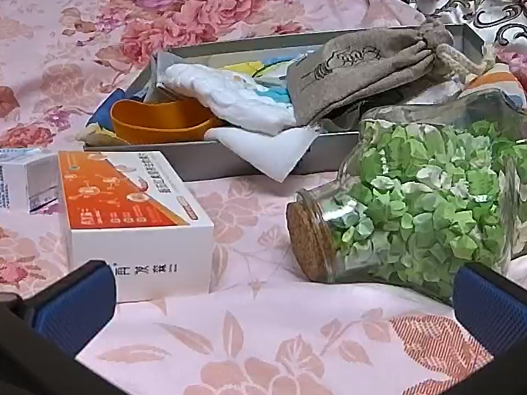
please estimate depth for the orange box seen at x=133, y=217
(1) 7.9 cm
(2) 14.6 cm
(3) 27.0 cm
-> 3
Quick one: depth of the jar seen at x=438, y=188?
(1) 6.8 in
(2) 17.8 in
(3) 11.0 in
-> 3
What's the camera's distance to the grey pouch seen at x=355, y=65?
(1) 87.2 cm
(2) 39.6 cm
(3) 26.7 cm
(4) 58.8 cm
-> 2
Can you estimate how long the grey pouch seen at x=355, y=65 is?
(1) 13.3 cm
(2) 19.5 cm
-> 1
